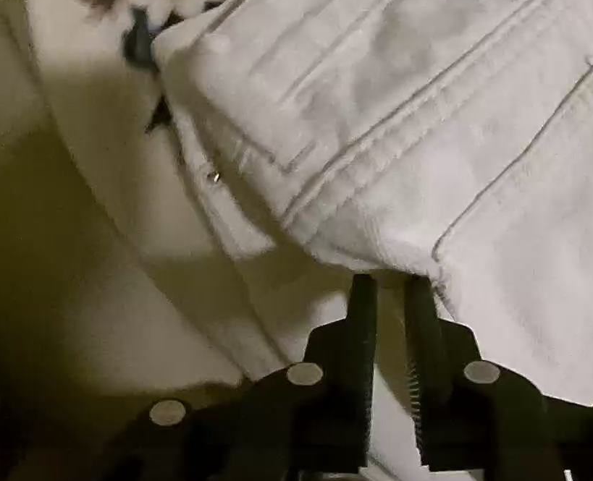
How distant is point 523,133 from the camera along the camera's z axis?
0.458 ft

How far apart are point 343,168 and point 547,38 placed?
96 millimetres

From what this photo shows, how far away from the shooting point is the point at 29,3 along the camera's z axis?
15.0 cm

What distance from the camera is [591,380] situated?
0.164 m

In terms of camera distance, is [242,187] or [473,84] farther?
[242,187]

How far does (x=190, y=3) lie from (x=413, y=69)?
0.092 meters

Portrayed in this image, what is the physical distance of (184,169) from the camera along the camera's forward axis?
163mm

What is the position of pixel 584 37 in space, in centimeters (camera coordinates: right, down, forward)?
(11.7, -8.1, 14.0)

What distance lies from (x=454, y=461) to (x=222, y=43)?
0.142 metres

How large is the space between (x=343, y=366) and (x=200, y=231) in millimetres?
99

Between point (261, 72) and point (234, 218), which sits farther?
point (234, 218)

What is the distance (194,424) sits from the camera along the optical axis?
0.072 m

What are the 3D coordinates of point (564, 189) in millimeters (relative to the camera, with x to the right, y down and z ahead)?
(104, -18, 151)

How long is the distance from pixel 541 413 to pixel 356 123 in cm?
10.0

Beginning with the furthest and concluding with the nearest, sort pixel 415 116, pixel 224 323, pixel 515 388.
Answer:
1. pixel 224 323
2. pixel 415 116
3. pixel 515 388

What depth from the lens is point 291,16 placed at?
141 mm

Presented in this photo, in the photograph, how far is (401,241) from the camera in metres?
0.128

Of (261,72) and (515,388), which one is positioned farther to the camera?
(261,72)

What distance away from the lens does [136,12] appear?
154mm

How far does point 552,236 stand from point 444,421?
11.7 cm

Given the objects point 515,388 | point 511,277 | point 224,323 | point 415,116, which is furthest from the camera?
point 224,323

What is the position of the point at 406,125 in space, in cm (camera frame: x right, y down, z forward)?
(3.3, -3.5, 13.0)

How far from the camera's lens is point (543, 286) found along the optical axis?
0.514ft
